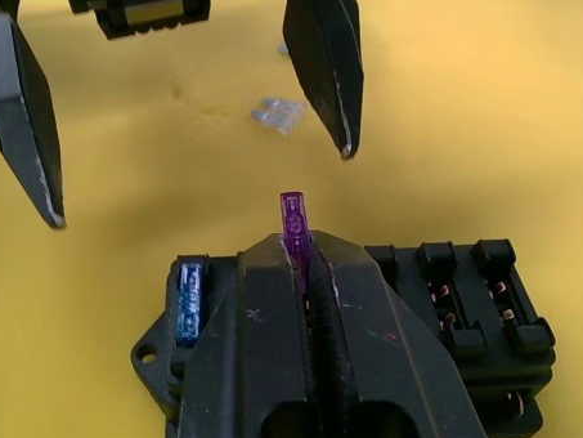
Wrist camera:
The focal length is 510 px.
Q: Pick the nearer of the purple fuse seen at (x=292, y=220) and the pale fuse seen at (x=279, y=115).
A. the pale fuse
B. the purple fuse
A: B. the purple fuse
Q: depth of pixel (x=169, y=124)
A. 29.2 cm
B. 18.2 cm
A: B. 18.2 cm
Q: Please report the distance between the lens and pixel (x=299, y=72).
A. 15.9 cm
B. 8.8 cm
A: A. 15.9 cm
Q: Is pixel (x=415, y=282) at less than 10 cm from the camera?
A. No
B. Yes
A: A. No
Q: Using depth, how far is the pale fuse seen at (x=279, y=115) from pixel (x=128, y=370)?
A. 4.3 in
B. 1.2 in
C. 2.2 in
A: A. 4.3 in
